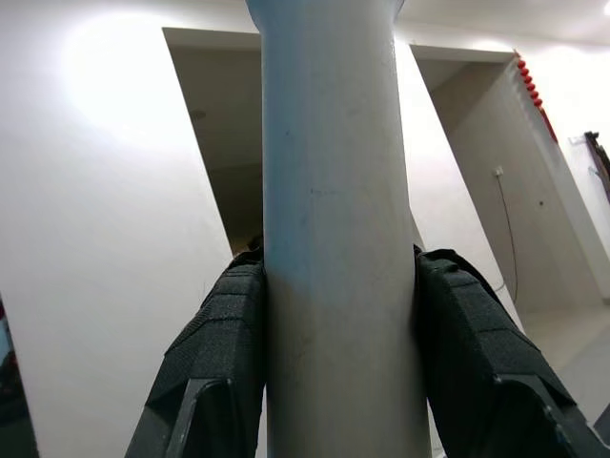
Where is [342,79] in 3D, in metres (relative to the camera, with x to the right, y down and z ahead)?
(0.008, -0.032, 0.085)

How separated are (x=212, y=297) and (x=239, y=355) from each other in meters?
0.018

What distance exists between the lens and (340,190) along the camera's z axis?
8.2 centimetres

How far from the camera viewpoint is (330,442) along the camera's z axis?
2.96 inches

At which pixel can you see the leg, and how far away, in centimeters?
(333,238), 8.0 centimeters

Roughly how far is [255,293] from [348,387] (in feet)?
0.087

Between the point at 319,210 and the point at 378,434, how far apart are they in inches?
1.82

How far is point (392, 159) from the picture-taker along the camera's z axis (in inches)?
3.53

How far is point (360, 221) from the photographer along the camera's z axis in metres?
0.081

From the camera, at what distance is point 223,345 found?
2.54 inches

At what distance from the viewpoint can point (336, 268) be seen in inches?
3.12

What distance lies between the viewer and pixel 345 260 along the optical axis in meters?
0.079

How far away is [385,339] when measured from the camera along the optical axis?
0.259ft

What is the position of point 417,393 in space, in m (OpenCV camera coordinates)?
(0.024, 0.036, 0.081)

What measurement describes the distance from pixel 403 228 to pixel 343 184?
18 millimetres
